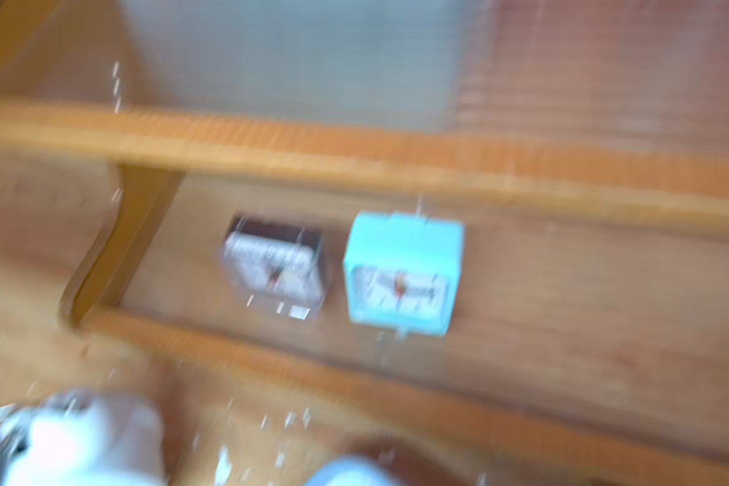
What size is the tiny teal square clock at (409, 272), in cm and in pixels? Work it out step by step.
Actual size ≈ 6.1 cm
Edge pixels: (344, 263), (459, 280)
Apparent size = sqrt((459 - 344)^2 + (280 - 263)^2) = 116 px
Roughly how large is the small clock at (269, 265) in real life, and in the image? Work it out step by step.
Actual size ≈ 6.7 cm
Edge pixels: (221, 254), (327, 279)
Apparent size = sqrt((327 - 221)^2 + (279 - 254)^2) = 109 px
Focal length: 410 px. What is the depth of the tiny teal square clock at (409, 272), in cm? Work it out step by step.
Depth = focal length * actual size / apparent size = 410 * 6.1 / 116 = 21.6 cm
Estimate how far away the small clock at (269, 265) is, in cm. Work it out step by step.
Depth = focal length * actual size / apparent size = 410 * 6.7 / 109 = 25.2 cm
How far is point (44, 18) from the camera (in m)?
0.239
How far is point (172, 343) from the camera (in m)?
0.281
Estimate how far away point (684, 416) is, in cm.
22.8
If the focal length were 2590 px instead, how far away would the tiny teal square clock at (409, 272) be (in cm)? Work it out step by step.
Depth = focal length * actual size / apparent size = 2590 * 6.1 / 116 = 136.2 cm
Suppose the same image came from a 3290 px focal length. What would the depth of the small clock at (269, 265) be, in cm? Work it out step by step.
Depth = focal length * actual size / apparent size = 3290 * 6.7 / 109 = 202.2 cm
